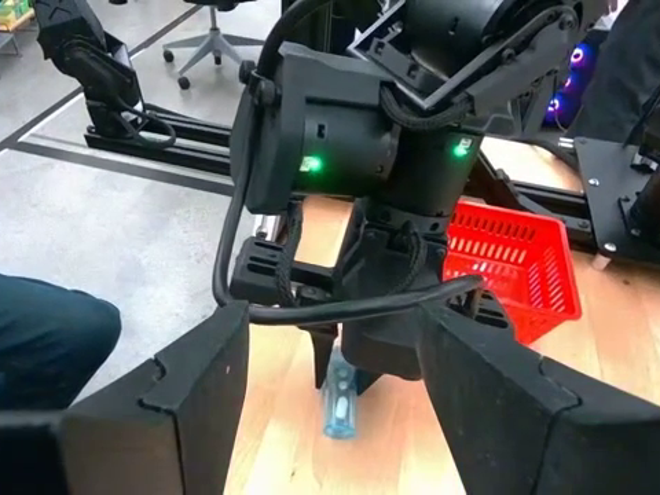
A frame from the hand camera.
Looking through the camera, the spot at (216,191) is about 6.0 feet away.
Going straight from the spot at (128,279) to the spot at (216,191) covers 1.8 feet.
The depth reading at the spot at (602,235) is 1.5 feet.
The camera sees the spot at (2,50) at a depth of 8.9 feet.
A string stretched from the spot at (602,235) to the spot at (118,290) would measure 4.5 feet.
